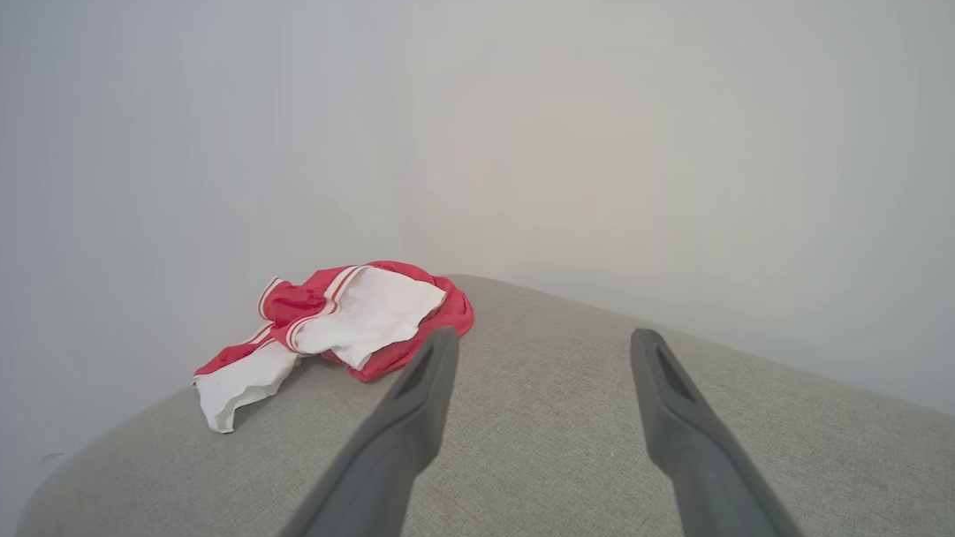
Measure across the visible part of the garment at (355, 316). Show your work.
True size ~ 27.7 cm
Edges: (195, 375), (451, 282)
Size in pixels = sqrt((451 - 195)**2 + (375 - 282)**2) = 272 px
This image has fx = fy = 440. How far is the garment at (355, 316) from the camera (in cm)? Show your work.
Distance from the camera = focal length * true size / size in pixels = 440 * 27.7 / 272 = 44.8 cm
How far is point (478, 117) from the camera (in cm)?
69.9
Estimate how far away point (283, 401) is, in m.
0.383
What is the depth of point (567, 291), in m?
0.713
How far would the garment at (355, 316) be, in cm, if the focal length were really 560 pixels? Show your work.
Distance from the camera = focal length * true size / size in pixels = 560 * 27.7 / 272 = 57.0 cm
